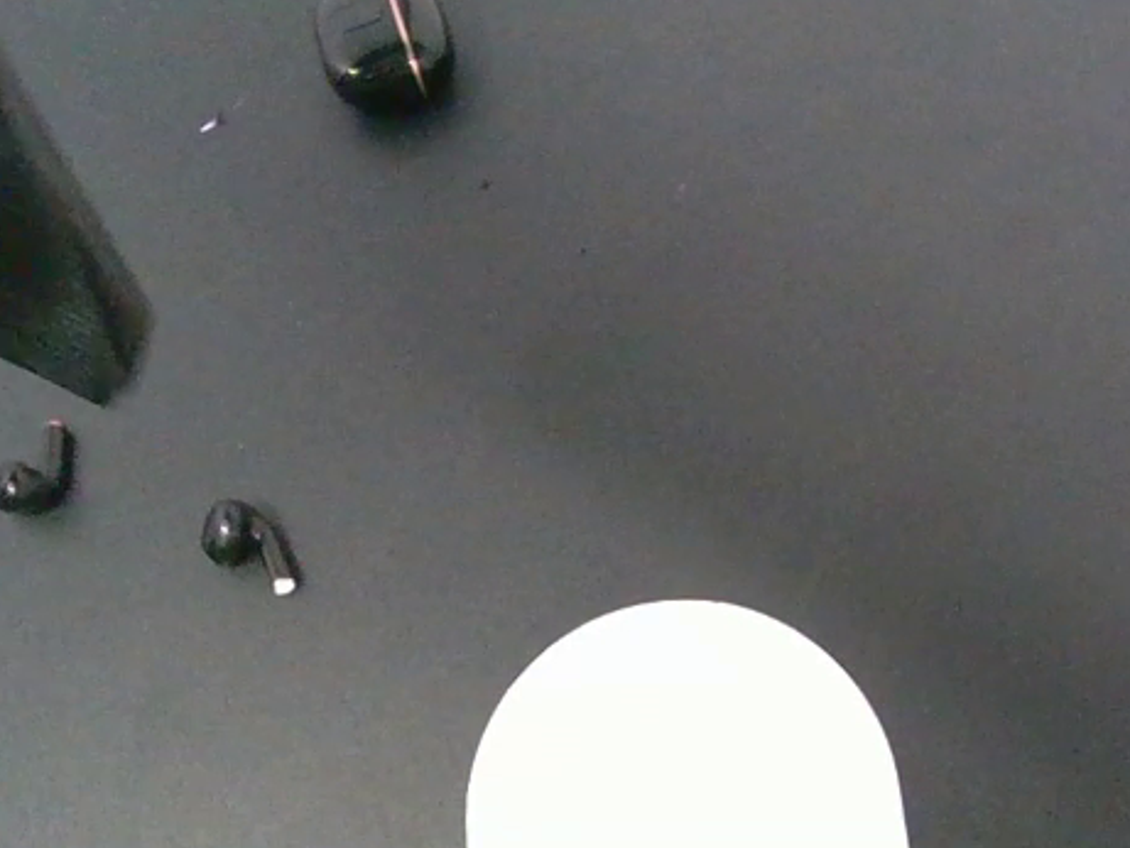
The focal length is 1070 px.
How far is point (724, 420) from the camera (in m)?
0.30
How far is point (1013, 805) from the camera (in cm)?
25.1
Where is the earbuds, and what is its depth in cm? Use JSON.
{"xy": [248, 537], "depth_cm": 29.1}
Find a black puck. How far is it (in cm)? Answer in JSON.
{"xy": [383, 40], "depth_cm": 35.3}
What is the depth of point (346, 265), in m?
0.34
